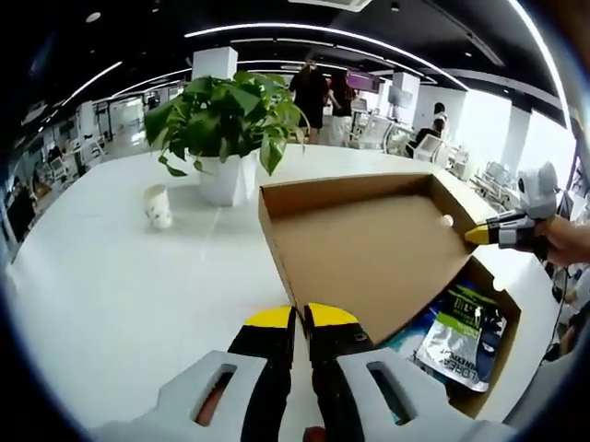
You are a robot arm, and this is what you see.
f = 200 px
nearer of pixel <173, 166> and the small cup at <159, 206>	small cup at <159, 206>
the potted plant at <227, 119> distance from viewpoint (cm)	28.4
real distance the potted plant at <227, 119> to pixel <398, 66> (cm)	667.2
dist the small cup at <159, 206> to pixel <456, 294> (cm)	54.3
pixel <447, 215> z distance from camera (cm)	25.8
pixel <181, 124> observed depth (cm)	26.2
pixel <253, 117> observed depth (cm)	31.9
